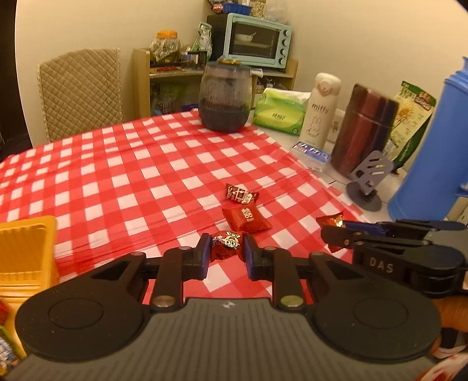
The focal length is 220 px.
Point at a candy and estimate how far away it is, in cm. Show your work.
Position in the image: (234, 193)
Endpoints: (226, 191), (256, 199)
Apparent size = √((256 − 226)² + (199 − 191)²) = 31 px
Actual size ≈ 4.8 cm
Depth = focal length × actual size ÷ apparent size = 220 × 4.8 ÷ 31 = 34.1 cm
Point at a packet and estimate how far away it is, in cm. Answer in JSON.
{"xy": [280, 110], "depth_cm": 54.9}
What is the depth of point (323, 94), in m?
0.414
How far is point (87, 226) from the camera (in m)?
0.253
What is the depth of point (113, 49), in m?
0.787
